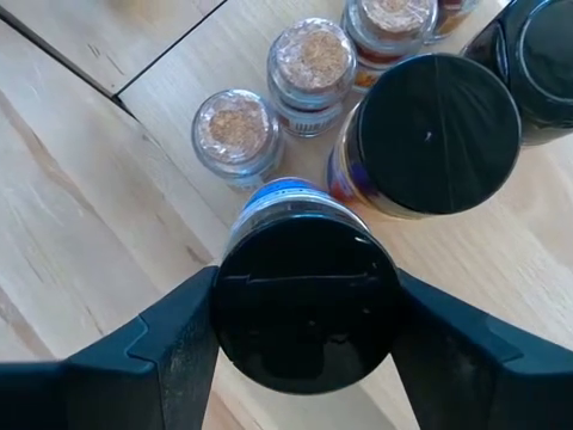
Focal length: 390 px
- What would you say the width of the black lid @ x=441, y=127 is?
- 42 millimetres
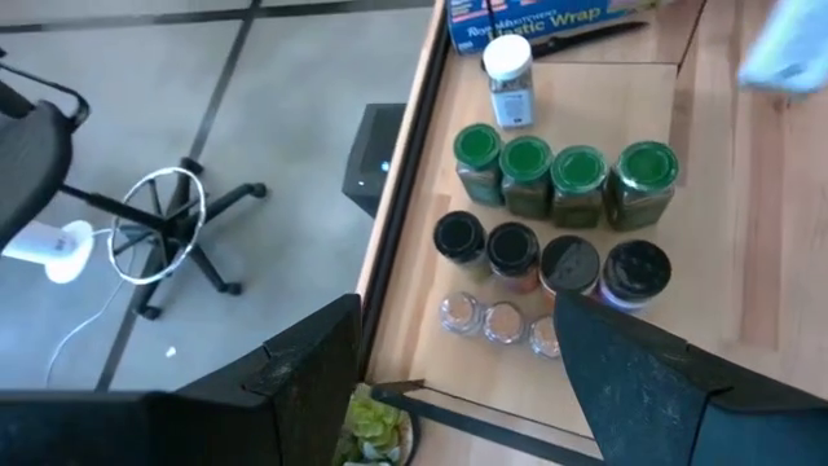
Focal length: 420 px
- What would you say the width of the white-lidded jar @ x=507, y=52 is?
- 40 millimetres
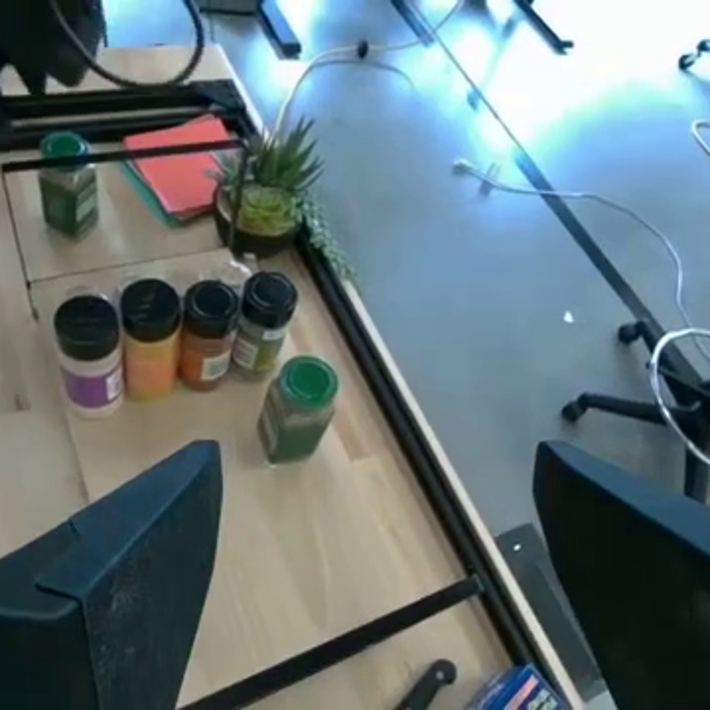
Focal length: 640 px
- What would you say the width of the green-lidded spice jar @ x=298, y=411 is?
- 53 millimetres
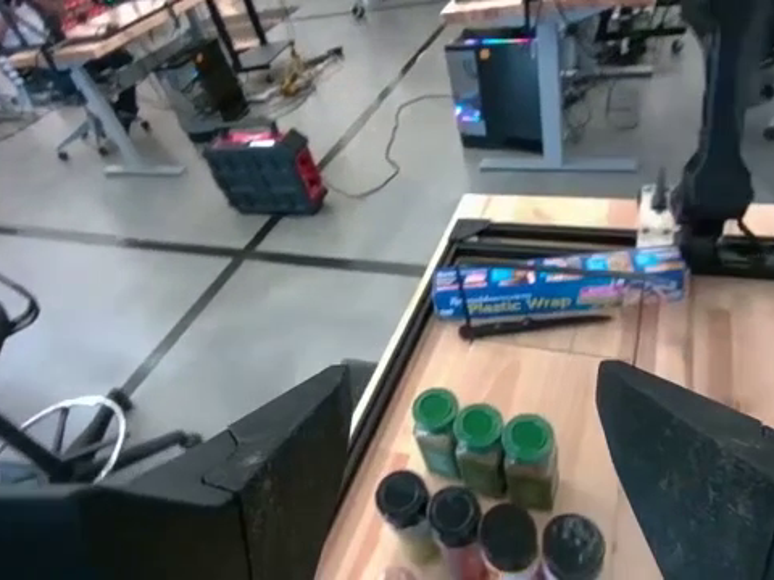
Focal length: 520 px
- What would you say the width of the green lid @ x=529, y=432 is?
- 42 millimetres
